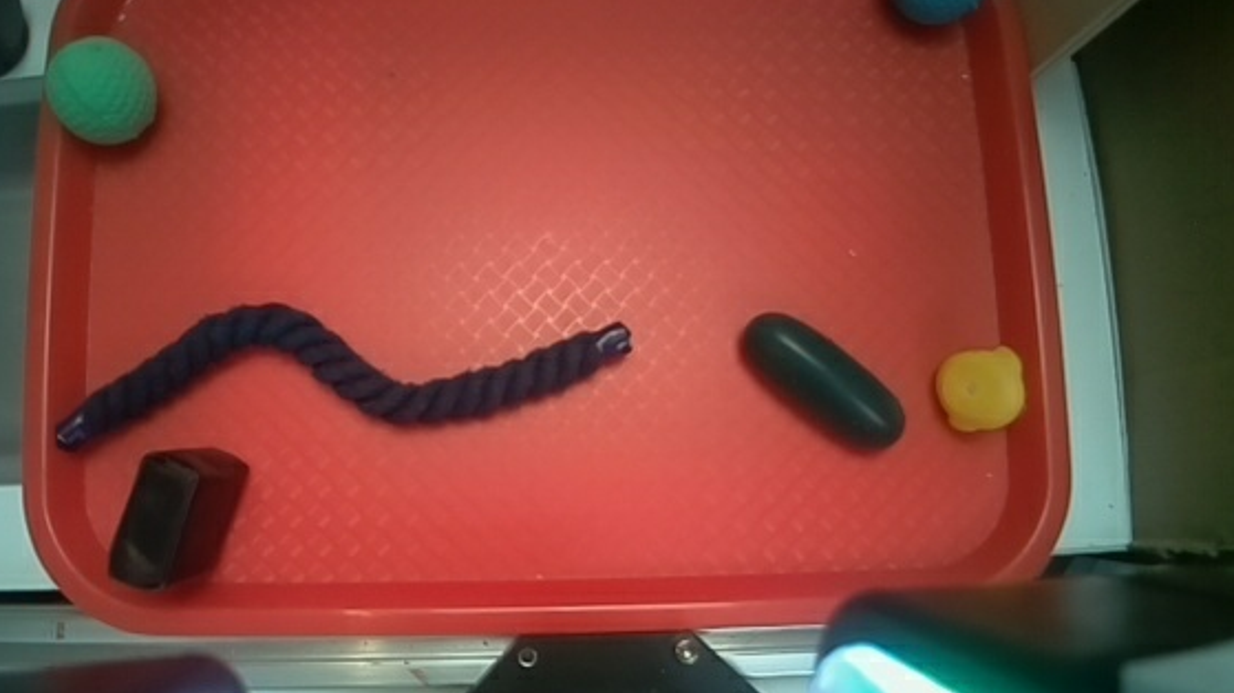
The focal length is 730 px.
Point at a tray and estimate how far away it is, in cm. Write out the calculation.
Location: (544, 168)
Endpoints: (32, 269), (1051, 269)
Span in pixels = 1051 - 32 = 1019 px
True span ~ 41.5 cm
Depth = focal length * true span / span in pixels = 730 * 41.5 / 1019 = 29.7 cm
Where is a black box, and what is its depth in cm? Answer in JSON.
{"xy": [177, 513], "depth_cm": 24.5}
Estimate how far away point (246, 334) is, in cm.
27.4
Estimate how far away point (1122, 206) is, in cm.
29.8
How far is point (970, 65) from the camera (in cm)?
30.8
